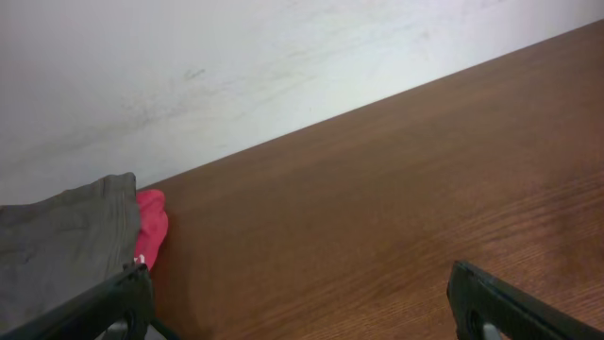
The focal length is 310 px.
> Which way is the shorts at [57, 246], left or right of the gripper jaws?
I'm going with left.
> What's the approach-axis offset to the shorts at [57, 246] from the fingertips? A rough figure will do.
23cm from the fingertips.
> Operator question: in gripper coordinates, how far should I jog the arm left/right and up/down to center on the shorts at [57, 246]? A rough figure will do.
Go 31cm to the left and 18cm down.
